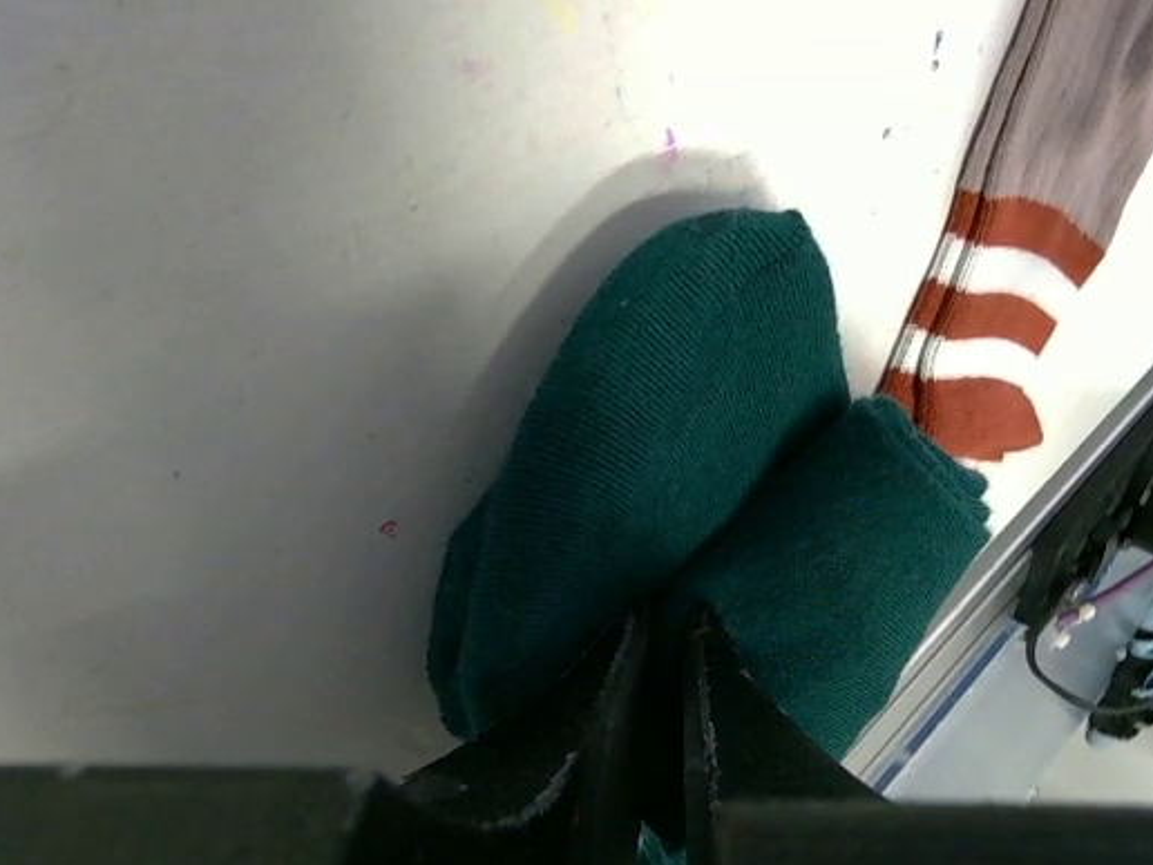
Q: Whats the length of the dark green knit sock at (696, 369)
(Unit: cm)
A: 7.3 centimeters.
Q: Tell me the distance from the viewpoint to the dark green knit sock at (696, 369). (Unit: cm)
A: 11.5 centimeters.
